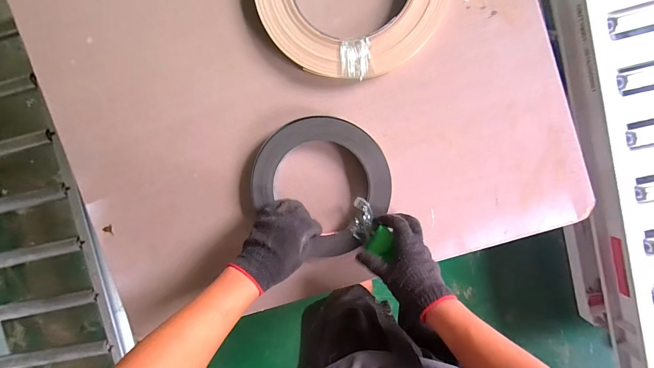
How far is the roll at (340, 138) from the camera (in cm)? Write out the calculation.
Edge pixels: (250, 186), (391, 186)
True size ≈ 24.9 cm
Size in the image = 391 − 250 = 141 px
Focal length ≈ 320 px
Distance from the camera = focal length × true size / size in the image = 320 × 24.9 / 141 = 56.5 cm
